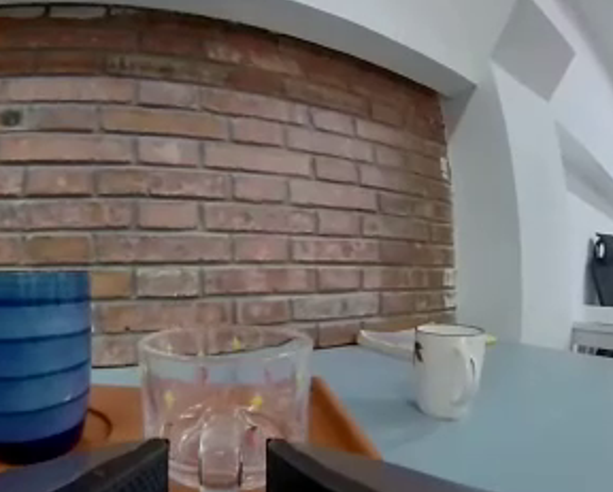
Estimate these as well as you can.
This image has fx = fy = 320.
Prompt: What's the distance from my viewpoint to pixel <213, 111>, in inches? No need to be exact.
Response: 23 in

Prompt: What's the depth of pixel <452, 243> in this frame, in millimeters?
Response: 923 mm

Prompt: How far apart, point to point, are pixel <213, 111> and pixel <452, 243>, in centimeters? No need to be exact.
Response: 71 cm

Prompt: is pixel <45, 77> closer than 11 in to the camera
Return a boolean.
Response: false

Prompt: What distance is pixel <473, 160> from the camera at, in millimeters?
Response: 885 mm

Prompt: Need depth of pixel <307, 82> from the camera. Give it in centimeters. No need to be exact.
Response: 71 cm

